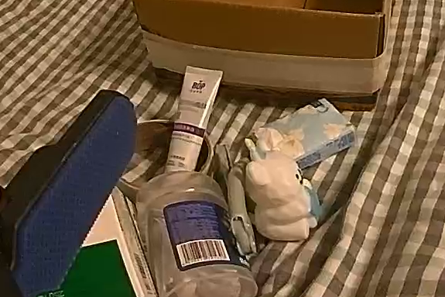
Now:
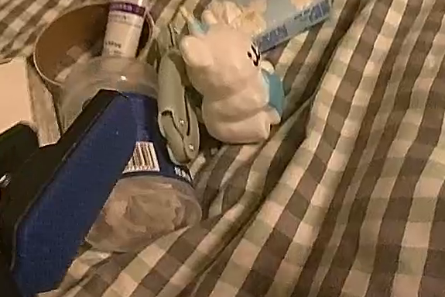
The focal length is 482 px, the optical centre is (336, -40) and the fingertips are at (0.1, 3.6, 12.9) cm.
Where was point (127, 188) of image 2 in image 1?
[198, 273]
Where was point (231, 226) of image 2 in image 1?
out of view
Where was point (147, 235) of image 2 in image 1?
out of view
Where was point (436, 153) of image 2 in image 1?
[437, 252]
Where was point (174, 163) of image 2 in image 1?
[241, 254]
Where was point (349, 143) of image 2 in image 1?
[372, 243]
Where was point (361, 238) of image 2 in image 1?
out of view
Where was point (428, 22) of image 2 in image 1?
[433, 154]
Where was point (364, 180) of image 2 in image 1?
[385, 269]
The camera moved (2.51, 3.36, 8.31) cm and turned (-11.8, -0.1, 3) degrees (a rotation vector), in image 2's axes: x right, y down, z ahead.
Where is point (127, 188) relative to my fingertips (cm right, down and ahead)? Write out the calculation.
Same point in image 1: (198, 273)
Lens distortion: too large to triangulate
Depth by eye ≈ 17.5 cm
Right of the camera ≈ -8.9 cm
Down from the camera ≈ 9.7 cm
Offset = (right, down, depth) - fingertips = (-8.9, 9.7, 17.5) - (0.1, 3.6, 12.9) = (-9.0, 6.1, 4.6) cm
Between the fingers? no
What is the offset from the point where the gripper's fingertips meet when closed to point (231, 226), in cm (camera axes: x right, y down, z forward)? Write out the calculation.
Same point in image 1: out of view, so can't triangulate
Depth by eye ≈ 19.2 cm
Right of the camera ≈ -4.8 cm
Down from the camera ≈ 12.1 cm
Offset = (right, down, depth) - fingertips = (-4.8, 12.1, 19.2) - (0.1, 3.6, 12.9) = (-4.9, 8.5, 6.3) cm
Between the fingers? no
